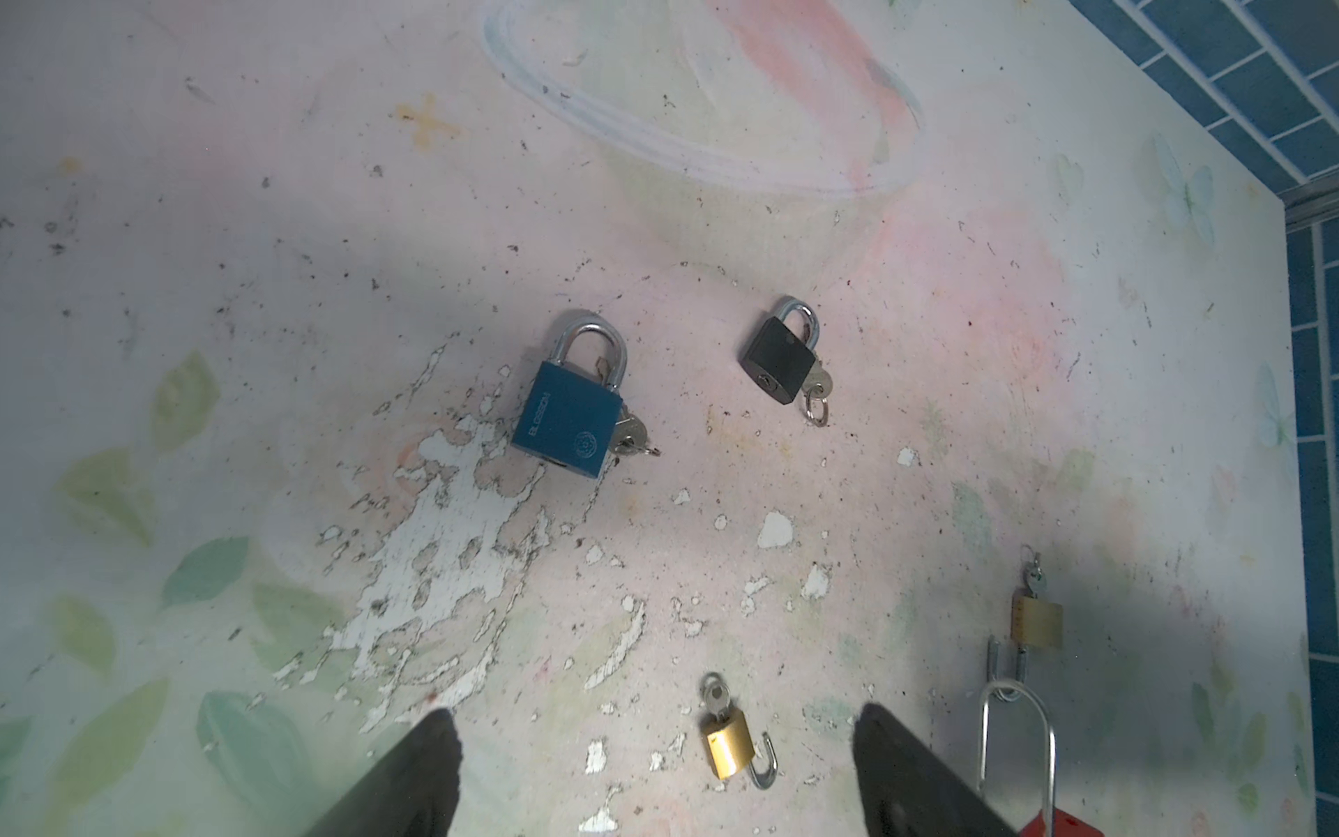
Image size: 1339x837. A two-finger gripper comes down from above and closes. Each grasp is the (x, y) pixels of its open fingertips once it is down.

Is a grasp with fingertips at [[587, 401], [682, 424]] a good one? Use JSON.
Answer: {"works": false, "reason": "misses"}

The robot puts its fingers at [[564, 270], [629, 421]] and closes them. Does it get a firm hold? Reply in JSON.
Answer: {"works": false, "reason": "blocked"}

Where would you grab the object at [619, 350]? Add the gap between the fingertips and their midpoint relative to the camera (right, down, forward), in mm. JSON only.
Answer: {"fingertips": [[519, 304], [665, 379]], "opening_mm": 72, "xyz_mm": [-25, -47, 210]}

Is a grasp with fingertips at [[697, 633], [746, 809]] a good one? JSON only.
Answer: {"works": true}

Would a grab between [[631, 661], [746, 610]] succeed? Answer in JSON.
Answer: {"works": false, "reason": "misses"}

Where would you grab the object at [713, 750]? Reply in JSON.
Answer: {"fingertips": [[677, 746], [757, 702]]}

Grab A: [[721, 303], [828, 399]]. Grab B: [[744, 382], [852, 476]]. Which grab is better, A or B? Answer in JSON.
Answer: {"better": "A", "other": "slips"}

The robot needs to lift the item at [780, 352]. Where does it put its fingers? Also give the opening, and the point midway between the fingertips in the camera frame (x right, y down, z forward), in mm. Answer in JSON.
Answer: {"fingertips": [[745, 308], [817, 380]], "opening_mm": 54, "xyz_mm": [69, -55, 247]}

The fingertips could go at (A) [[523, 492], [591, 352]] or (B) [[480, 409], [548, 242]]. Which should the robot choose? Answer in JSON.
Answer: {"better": "A", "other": "misses"}

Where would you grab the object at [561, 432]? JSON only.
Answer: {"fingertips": [[498, 393], [628, 448]]}

